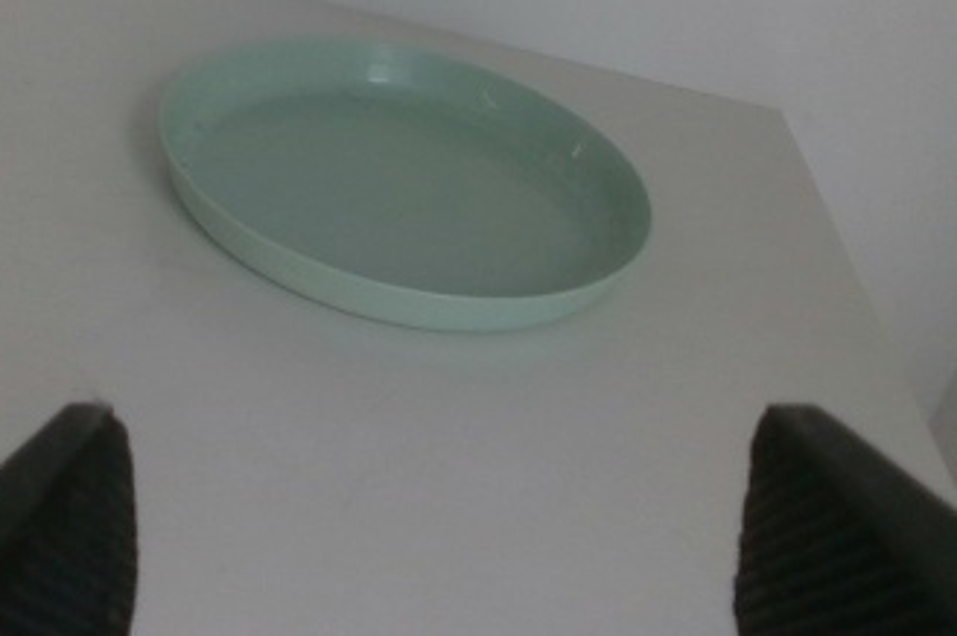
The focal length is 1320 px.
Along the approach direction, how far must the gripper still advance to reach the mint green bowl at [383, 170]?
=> about 37.9 cm
